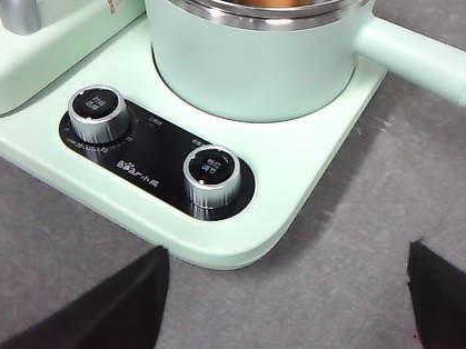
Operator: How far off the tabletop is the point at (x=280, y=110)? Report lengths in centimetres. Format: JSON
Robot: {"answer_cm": 6.4}
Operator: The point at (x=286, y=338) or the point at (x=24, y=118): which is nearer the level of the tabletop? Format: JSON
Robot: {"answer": "point at (x=286, y=338)"}
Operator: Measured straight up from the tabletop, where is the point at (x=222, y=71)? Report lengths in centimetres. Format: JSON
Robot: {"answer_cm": 9.6}
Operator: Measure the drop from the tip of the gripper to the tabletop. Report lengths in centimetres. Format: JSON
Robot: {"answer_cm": 19.8}
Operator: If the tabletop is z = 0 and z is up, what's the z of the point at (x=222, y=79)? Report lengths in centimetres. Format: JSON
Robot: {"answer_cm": 8.9}
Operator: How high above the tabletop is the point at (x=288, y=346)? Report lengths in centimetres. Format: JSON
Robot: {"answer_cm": 0.0}
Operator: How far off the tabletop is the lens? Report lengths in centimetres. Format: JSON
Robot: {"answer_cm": 31.2}
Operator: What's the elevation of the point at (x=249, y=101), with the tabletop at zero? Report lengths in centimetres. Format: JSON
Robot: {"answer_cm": 7.3}
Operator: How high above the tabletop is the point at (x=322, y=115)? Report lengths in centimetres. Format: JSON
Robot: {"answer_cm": 5.3}
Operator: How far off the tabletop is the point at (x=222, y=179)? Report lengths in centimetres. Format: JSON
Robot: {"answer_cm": 7.2}
